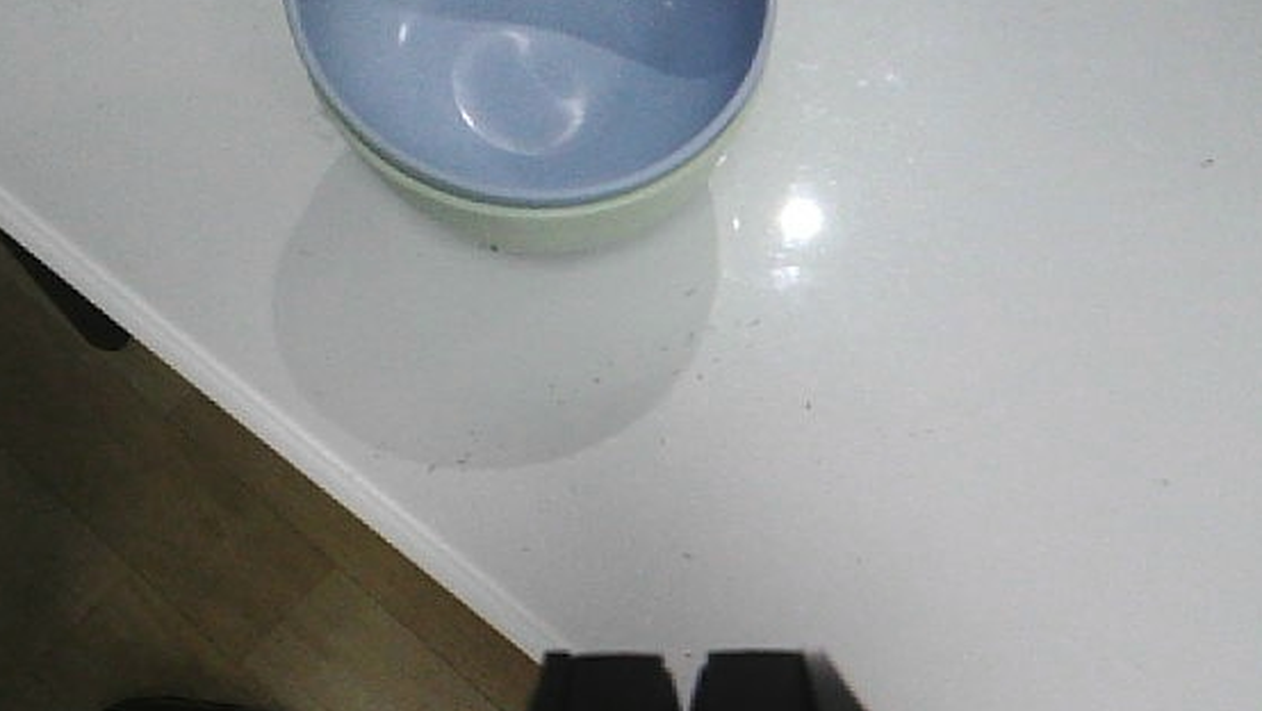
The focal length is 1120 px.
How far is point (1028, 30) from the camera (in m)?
0.403
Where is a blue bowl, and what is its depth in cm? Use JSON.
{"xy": [522, 60], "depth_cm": 37.0}
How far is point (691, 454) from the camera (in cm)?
34.0
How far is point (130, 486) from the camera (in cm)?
118.3
